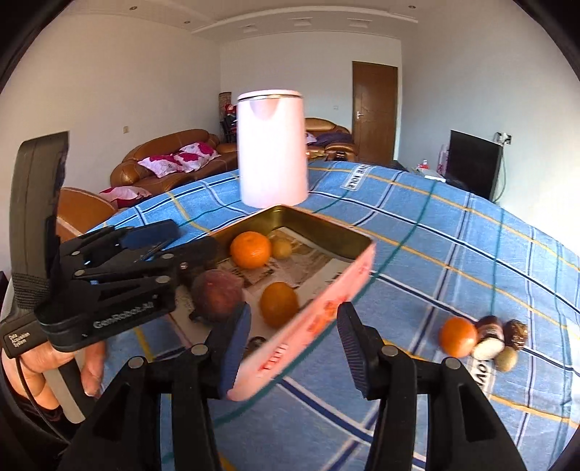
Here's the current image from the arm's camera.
[INFO] measured depth of the blue checked cloth (centimeters): 27.1
[INFO] width (the orange seen at [250, 249]) (centimeters): 4.7
